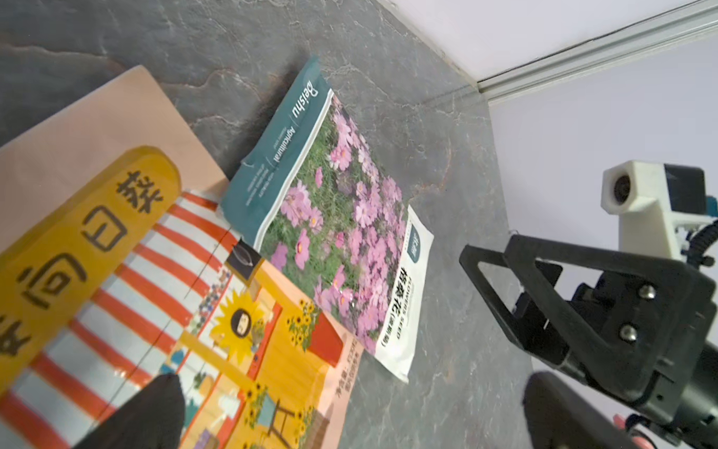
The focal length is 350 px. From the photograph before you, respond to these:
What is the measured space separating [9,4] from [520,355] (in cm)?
57.3

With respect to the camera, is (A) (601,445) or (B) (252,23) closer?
(A) (601,445)

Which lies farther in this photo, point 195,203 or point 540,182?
point 540,182

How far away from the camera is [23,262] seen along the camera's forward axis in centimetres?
9.4

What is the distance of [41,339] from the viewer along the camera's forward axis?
0.096 meters

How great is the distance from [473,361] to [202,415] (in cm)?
29.0

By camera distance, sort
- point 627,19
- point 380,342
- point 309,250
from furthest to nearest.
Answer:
point 627,19, point 380,342, point 309,250

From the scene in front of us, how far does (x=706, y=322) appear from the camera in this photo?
0.152 metres

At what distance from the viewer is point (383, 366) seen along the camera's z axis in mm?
236

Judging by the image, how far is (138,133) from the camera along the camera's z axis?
11.9 centimetres

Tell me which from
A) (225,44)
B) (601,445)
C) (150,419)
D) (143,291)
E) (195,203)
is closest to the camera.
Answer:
(601,445)

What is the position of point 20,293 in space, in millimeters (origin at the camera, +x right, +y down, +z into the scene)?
(-91, 17, 93)

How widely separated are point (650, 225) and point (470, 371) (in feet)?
0.650

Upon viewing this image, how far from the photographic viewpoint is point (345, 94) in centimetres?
23.8

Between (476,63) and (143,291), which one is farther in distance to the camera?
(476,63)

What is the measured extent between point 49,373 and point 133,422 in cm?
3.5

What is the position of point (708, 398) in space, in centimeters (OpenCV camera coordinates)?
(15.7, 7.2, 17.1)

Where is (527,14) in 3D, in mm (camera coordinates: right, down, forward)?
(202, -237, 413)

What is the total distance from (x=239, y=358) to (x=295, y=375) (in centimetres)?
3.3

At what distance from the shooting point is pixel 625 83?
52.5 centimetres

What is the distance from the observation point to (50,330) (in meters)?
0.097

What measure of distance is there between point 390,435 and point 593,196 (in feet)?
1.598

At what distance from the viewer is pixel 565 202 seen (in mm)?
560
